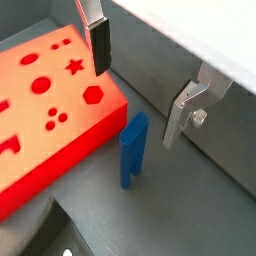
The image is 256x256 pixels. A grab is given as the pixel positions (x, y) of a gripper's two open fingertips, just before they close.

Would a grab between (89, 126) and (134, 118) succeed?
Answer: No

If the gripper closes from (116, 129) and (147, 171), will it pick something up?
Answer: Yes

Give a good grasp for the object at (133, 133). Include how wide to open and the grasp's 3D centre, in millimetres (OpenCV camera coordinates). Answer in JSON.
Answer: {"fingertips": [[115, 128], [153, 166]], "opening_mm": 61, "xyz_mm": [11, 17, 197]}

